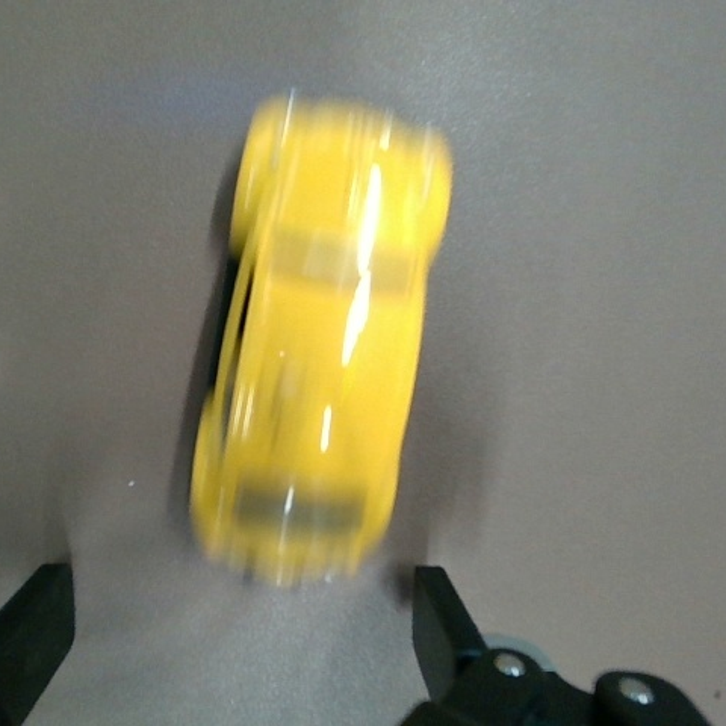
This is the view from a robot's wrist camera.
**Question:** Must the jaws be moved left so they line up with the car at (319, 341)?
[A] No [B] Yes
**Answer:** [A] No

